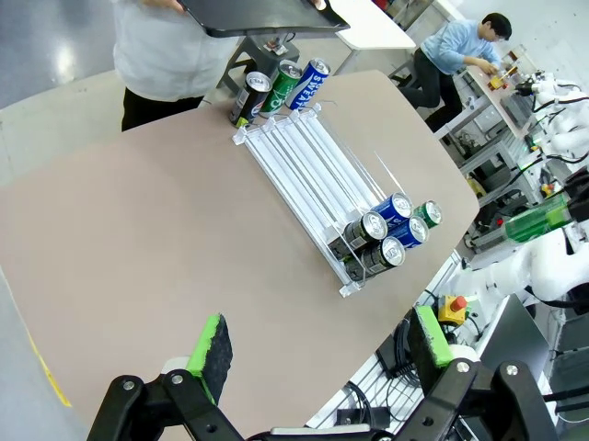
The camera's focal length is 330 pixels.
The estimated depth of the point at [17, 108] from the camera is 123.0 centimetres.
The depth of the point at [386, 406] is 71.9 centimetres.
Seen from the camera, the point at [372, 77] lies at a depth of 100.9 centimetres.
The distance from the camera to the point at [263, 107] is 68.0 centimetres.
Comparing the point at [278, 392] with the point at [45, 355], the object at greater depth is the point at [278, 392].
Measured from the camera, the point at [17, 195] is 40.3 centimetres away.
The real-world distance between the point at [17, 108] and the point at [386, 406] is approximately 205.1 centimetres.
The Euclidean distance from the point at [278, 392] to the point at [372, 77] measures 96.1 centimetres.
